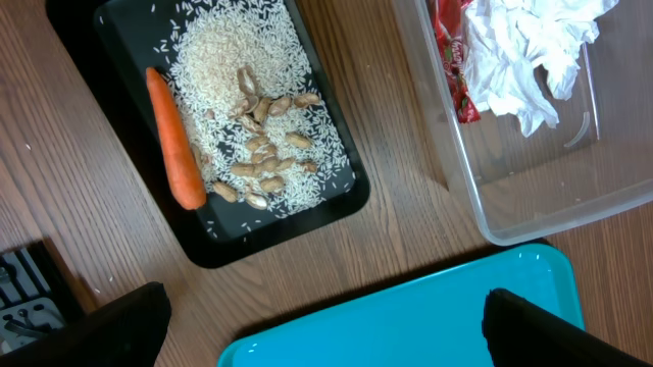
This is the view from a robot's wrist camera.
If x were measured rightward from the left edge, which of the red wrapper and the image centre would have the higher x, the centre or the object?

the object

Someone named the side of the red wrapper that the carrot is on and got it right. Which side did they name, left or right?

left

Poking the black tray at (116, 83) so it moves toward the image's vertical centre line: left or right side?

left

